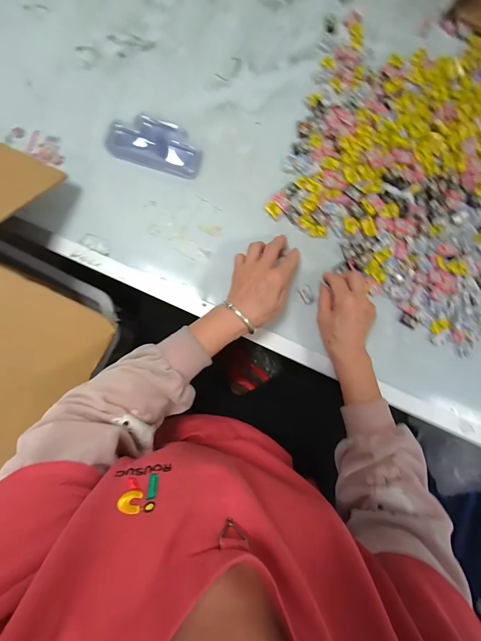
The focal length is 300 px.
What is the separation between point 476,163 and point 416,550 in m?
0.515

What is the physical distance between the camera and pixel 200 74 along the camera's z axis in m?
0.486

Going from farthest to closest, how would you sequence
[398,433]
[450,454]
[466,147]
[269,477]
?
[450,454], [466,147], [398,433], [269,477]

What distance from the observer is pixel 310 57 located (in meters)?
0.493

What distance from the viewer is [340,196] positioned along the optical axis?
45.8 cm

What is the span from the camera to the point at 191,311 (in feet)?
1.465

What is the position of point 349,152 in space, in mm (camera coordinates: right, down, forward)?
(166, -256, 459)

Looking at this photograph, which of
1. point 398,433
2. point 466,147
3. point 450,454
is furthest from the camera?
point 450,454

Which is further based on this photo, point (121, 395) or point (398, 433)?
point (398, 433)

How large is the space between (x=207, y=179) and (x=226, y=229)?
8.2 centimetres

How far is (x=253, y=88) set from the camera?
0.491 m

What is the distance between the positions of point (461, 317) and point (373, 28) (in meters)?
0.498

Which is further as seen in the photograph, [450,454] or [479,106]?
[450,454]

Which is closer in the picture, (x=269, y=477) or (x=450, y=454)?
(x=269, y=477)

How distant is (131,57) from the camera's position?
0.486m

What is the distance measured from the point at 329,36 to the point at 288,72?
0.096 meters

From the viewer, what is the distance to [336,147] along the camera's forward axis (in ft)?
1.538

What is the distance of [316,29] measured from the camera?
0.498 meters

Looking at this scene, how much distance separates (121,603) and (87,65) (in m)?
0.668

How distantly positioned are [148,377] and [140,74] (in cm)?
48.4

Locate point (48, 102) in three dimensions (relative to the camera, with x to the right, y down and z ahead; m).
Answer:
(-0.299, -0.342, 0.470)

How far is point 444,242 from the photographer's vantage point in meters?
0.439

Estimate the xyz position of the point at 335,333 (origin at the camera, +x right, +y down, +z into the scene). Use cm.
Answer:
(12.8, 1.8, 40.6)
